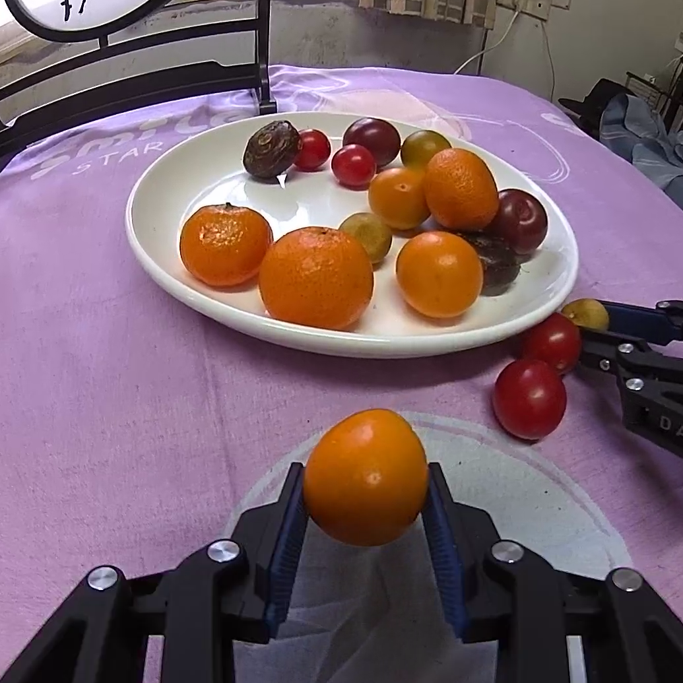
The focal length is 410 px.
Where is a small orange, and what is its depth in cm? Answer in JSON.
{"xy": [365, 476], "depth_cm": 9.8}
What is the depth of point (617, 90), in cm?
76.1
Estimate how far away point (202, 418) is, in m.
0.147
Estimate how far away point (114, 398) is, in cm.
14.7
